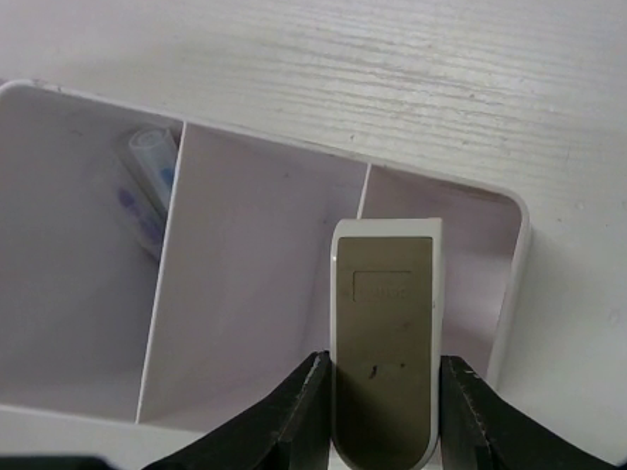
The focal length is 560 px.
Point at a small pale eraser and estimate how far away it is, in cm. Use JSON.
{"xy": [384, 260], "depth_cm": 13.6}
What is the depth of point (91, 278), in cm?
19.5
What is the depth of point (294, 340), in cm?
26.0
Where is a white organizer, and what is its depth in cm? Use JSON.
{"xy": [74, 326], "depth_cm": 19.2}
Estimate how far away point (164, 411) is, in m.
0.17
